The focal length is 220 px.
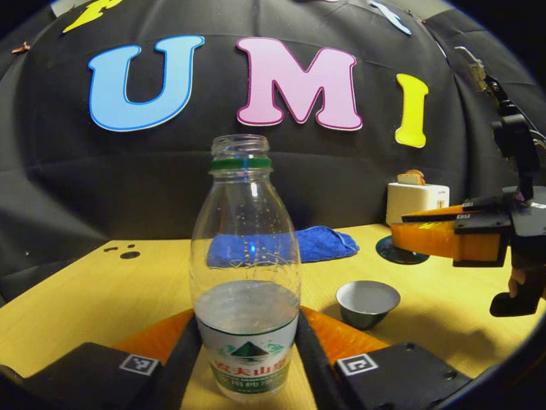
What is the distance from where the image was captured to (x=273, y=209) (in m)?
0.098

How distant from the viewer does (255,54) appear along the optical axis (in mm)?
416

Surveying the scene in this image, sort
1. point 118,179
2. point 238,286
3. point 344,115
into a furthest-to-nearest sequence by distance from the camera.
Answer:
point 344,115
point 118,179
point 238,286

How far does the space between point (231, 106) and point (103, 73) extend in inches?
14.66

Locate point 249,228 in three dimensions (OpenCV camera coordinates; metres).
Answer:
(-0.010, 0.011, 0.092)

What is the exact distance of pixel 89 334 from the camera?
0.498ft

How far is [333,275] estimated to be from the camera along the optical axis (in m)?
0.356

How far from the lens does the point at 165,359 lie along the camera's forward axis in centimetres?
6.4

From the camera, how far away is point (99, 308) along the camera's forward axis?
216 mm

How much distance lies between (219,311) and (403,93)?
792mm

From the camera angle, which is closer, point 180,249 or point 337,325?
point 337,325

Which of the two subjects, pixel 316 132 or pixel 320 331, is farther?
pixel 316 132

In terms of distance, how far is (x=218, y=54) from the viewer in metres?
0.400

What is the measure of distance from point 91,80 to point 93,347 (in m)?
0.651

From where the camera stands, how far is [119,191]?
444 mm

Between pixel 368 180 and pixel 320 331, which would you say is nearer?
pixel 320 331

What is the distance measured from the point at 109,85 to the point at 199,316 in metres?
0.591

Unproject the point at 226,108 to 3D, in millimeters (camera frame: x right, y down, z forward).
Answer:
(-98, -246, 445)

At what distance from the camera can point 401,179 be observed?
61.0cm

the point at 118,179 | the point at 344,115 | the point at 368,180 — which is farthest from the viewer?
the point at 368,180

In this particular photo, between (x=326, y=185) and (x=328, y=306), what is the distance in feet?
1.218

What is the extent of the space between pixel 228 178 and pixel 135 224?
0.507 metres

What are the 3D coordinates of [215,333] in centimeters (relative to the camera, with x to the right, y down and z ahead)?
(-2.7, 7.3, 9.0)
